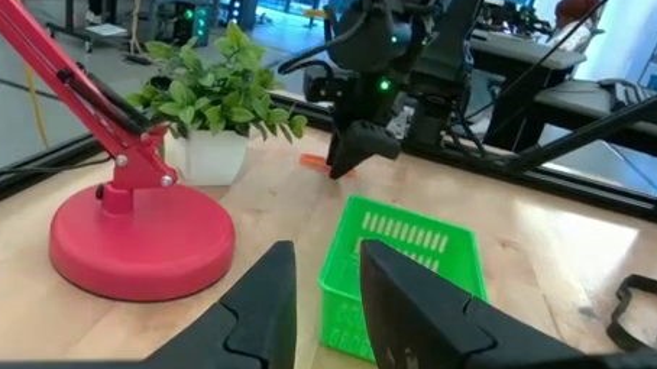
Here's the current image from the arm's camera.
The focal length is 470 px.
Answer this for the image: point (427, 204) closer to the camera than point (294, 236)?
no
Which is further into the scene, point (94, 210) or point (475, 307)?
That's point (94, 210).
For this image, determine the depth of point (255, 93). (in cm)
Its depth is about 44.0 centimeters.
